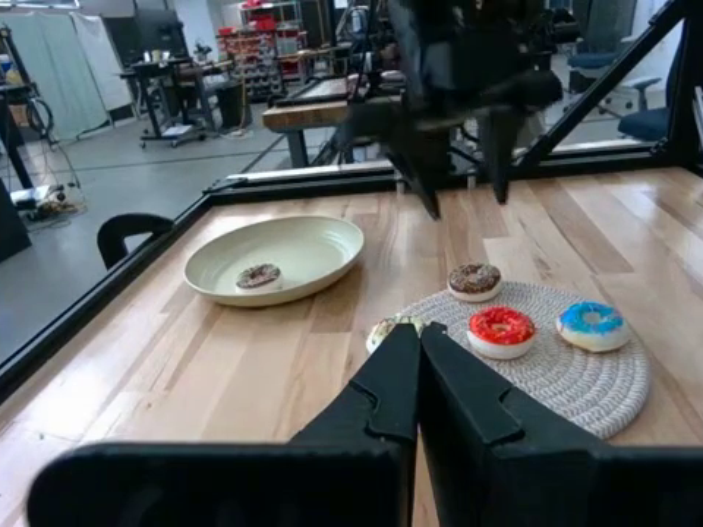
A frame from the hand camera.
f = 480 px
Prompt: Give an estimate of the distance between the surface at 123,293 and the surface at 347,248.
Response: Somewhere around 26.2 cm.

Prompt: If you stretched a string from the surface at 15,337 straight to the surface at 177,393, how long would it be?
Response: ~237.3 cm

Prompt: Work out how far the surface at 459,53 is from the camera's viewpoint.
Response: Close to 32.8 cm.

